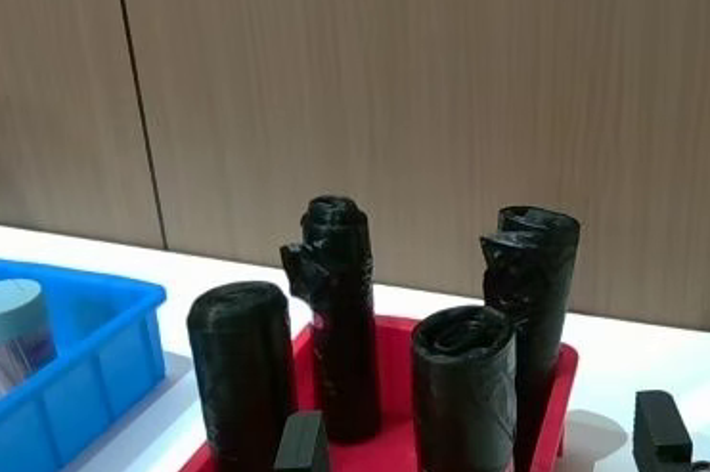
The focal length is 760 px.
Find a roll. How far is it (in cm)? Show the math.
Pixel: (464, 407)
Edges: (417, 445), (511, 444)
Apparent size = √((511 − 417)² + (445 − 444)²) = 94 px
Actual size ≈ 4.0 cm
Distance = focal length × actual size / apparent size = 760 × 4.0 / 94 = 32.3 cm
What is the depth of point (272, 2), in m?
0.630
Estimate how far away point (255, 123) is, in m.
0.677
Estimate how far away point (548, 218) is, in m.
0.425
